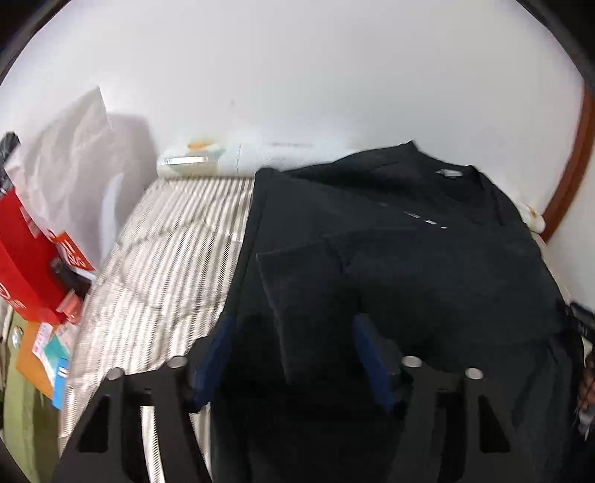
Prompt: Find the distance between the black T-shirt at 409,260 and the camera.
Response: Close to 0.181 metres.

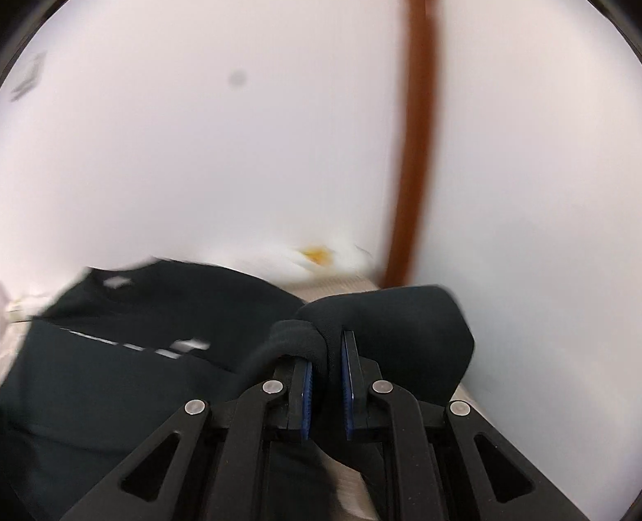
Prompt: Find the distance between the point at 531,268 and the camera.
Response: Close to 0.256 metres.

